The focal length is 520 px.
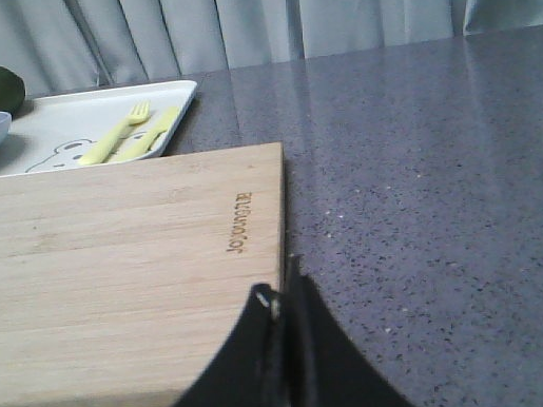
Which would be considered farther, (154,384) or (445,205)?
(445,205)

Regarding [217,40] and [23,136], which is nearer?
[23,136]

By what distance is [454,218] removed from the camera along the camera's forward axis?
1.001ft

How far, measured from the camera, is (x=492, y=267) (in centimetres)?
26.1

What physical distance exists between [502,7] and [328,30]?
24.3cm

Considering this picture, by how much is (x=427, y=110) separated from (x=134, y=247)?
307 mm

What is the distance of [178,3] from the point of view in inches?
28.06

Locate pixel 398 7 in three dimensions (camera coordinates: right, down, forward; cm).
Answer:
(17.5, -27.0, 70.8)

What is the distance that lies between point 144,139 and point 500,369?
0.38 m

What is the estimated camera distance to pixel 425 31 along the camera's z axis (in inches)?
28.39

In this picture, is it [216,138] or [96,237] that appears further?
[216,138]

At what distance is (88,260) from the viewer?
0.951ft

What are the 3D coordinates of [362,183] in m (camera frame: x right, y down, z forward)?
(0.063, -0.014, 0.362)

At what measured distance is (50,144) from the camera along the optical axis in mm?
532

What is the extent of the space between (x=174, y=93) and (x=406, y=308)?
477mm

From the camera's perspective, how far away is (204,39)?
29.02 inches

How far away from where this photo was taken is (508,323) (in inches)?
8.93

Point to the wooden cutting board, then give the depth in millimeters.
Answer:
[99, 266], 283 millimeters
